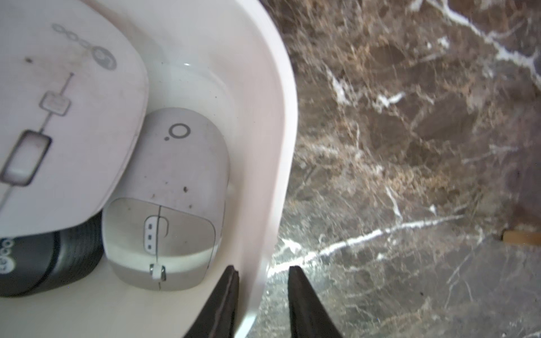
Operator: How far is the white mouse seen at (67,117) from where the picture was taken, in centimetres?
Robot: 7.2 centimetres
Operator: How far is the tabletop seen at (410,146) from where the picture was taken, in centimetres?
Robot: 17.4 centimetres
Operator: How far is pixel (416,44) from where the picture was taken, in centimetres?
Robot: 15.9 centimetres
Operator: How far is pixel (319,165) from where the picture was taken, in centimetres?
Robot: 15.6 centimetres
Operator: How far is pixel (421,262) from where the picture was taken, in centimetres?
Robot: 20.1 centimetres
Operator: How far is pixel (458,183) from where the picture was taken, in centimetres?
Robot: 19.5 centimetres
